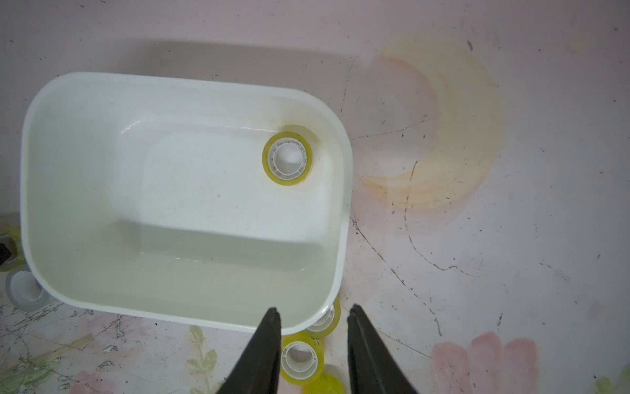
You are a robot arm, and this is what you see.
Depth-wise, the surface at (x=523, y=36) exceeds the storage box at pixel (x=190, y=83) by 45 mm.
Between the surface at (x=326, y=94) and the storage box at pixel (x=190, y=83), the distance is 117 mm.
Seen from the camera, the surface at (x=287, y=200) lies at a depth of 220 mm.
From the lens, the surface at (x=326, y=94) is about 214 mm away.
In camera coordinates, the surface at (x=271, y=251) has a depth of 223 mm.
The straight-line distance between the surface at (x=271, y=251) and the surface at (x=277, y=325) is 139 mm.
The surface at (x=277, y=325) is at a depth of 87 mm.
